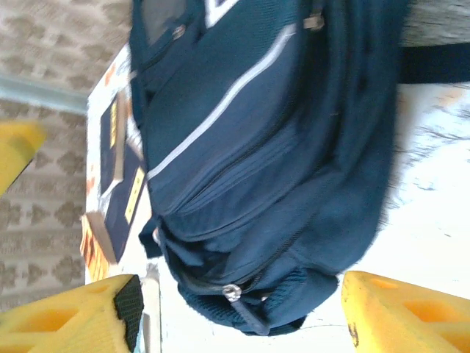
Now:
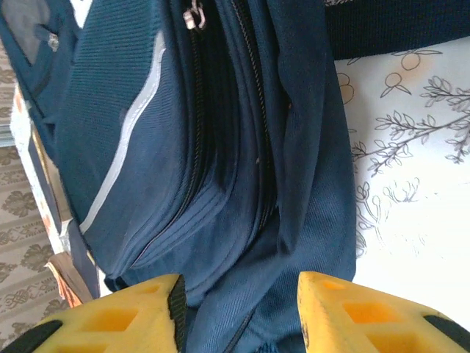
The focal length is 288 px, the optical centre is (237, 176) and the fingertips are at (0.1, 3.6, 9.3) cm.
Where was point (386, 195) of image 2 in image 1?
[414, 183]
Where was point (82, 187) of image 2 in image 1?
[165, 140]
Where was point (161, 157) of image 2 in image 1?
[256, 109]
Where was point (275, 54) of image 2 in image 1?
[366, 53]
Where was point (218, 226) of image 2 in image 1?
[285, 162]
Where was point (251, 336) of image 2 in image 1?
[288, 258]
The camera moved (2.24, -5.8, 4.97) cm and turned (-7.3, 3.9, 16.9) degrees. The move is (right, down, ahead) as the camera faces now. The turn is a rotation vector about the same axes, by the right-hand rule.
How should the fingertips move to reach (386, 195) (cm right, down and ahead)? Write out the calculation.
In image 1: (414, 183)
Lens distortion: small
Without the rotation = (414, 183) rotated by (7.3, -3.9, -16.9) degrees = (380, 99)
Shift in y = 99 − 195 = -96 px
Pixels from centre = 99 − 176 = -77 px
Depth = (focal length × move down − pixels from centre × move ahead) / shift = (288 × (-5.8) − (-77) × 4.97) / (-96) = (-1670.4 − (-382.69)) / (-96) = -1287.71 / (-96) = 13.4 cm
Right of the camera = (x − centre x) × depth / focal length = (386 − 237) × 13.4 / 288 = 6.9 cm
Down from the camera = (y − centre y) × depth / focal length = (195 − 176) × 13.4 / 288 = 0.9 cm
Offset = (right, down, depth) − fingertips = (6.9, 0.9, 13.4) − (0.1, 3.6, 9.3) = (6.8, -2.7, 4.1) cm
Between the fingers? no
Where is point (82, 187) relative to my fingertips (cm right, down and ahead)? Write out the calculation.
In image 1: (165, 140)
Lens distortion: small
Without the rotation = (165, 140) rotated by (7.3, -3.9, -16.9) degrees = (129, 128)
Shift in y = 128 − 187 = -59 px
Pixels from centre = 128 − 176 = -48 px
Depth = (focal length × move down − pixels from centre × move ahead) / shift = (288 × (-5.8) − (-48) × 4.97) / (-59) = (-1670.4 − (-238.56)) / (-59) = -1431.84 / (-59) = 24.3 cm
Right of the camera = (x − centre x) × depth / focal length = (82 − 237) × 24.3 / 288 = -13.1 cm
Down from the camera = (y − centre y) × depth / focal length = (187 − 176) × 24.3 / 288 = 0.9 cm
Offset = (right, down, depth) − fingertips = (-13.1, 0.9, 24.3) − (0.1, 3.6, 9.3) = (-13.2, -2.7, 15.0) cm
Between the fingers? no
